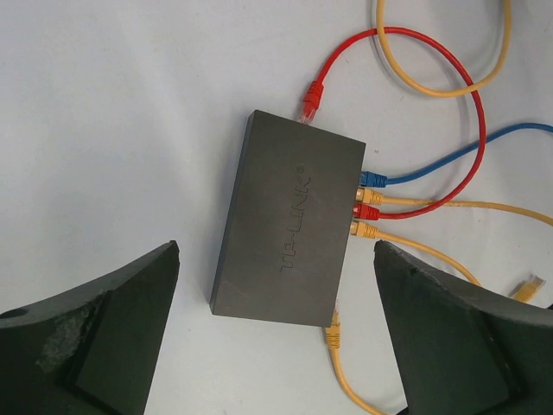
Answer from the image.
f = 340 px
**So, the switch @ (x=289, y=229) or the yellow plug @ (x=334, y=327), which would you say is closer to the gripper's fingertips?**
The switch.

**To narrow the gripper's gap from the free red plug @ (x=310, y=95), is a move to the left or to the right needed?**
Right.

**If the free red plug @ (x=310, y=95) were slid to the switch @ (x=289, y=229), which way would it move in the image, down or up?**
Down.

